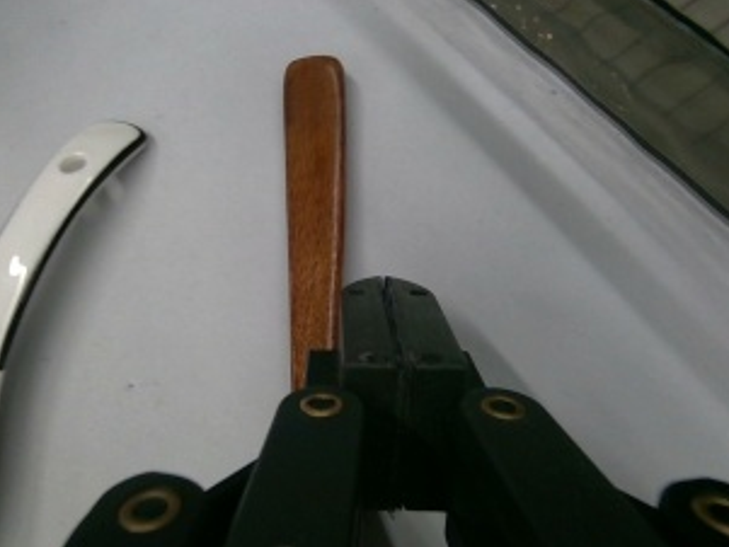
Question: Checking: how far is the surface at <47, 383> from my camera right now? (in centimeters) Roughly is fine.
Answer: 11cm.

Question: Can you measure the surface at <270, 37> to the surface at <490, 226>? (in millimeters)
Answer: 83mm.

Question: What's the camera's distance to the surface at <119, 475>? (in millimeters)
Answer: 107mm.

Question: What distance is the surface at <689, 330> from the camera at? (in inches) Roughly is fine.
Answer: 5in.

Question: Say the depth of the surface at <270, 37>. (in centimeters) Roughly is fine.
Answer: 15cm.

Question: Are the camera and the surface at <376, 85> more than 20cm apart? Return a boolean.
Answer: False

